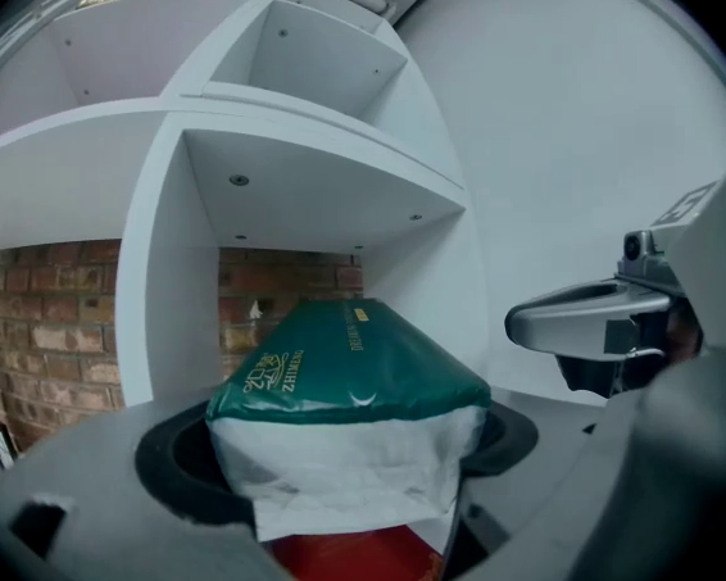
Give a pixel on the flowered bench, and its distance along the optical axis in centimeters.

This photo doesn't show any flowered bench.

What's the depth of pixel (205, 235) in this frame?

15.9 cm.

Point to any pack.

(348, 393)

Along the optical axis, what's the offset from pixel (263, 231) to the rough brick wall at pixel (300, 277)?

18.2 cm.

